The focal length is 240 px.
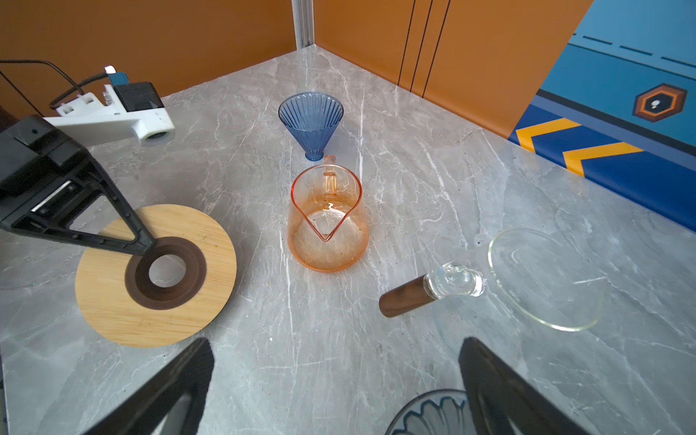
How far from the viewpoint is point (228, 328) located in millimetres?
257

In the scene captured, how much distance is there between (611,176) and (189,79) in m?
0.867

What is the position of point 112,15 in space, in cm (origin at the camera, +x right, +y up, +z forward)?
(-41.8, 33.5, 44.8)

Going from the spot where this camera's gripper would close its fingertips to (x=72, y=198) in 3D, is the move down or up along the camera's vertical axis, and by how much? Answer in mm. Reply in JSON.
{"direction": "up", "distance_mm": 59}

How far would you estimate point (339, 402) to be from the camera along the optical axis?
0.727 ft

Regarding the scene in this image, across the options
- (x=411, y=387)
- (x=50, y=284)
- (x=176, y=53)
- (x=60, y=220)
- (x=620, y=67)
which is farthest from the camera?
(x=176, y=53)

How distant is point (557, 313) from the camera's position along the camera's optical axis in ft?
0.888

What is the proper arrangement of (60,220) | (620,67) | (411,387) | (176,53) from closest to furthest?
1. (60,220)
2. (411,387)
3. (620,67)
4. (176,53)

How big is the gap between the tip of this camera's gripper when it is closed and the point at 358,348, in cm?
17.5

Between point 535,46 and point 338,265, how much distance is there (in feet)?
1.491

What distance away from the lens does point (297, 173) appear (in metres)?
0.393

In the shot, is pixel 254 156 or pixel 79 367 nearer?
pixel 79 367

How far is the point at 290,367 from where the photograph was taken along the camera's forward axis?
237mm

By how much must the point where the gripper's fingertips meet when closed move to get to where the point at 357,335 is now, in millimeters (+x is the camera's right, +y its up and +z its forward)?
(20, -72, 161)

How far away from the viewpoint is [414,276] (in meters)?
0.295

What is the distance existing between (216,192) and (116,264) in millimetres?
171

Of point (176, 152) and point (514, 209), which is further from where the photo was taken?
point (176, 152)

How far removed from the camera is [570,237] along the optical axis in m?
0.332

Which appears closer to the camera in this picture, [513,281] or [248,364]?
[248,364]

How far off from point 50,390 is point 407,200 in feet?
1.401

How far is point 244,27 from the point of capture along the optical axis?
61.8 cm

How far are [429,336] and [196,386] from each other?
0.234m

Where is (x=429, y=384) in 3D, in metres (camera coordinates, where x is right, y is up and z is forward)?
(0.085, -0.154, 0.231)

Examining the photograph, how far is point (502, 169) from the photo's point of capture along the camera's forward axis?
40.9 centimetres

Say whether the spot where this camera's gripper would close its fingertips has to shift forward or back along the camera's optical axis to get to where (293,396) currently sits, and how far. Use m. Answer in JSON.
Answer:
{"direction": "forward", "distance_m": 0.129}

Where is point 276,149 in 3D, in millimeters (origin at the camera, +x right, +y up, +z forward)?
(-111, 99, 428)

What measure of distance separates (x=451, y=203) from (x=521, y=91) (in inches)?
10.17
